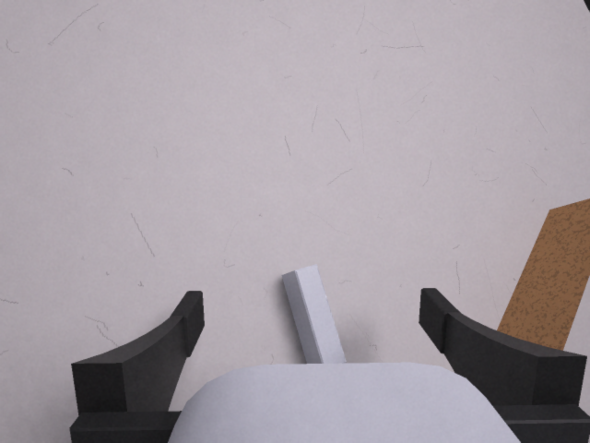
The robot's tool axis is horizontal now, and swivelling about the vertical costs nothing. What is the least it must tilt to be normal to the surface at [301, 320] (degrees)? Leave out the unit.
0
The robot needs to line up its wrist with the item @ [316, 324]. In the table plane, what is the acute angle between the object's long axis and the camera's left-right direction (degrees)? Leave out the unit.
73
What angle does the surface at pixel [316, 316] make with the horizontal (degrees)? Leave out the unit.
0
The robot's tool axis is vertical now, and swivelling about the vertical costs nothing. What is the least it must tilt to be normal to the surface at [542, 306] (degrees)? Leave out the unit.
90
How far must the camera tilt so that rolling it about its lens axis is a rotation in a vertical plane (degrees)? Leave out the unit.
68
